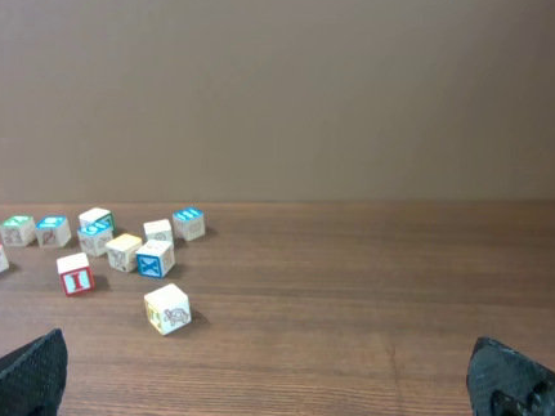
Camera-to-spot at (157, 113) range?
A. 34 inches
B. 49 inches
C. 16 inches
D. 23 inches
D
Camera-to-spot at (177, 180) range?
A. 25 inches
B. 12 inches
A
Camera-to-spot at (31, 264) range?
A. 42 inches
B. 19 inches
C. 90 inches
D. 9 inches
B
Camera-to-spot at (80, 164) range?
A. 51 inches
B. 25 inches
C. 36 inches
B
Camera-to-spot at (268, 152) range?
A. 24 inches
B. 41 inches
A
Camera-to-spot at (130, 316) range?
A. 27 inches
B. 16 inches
B
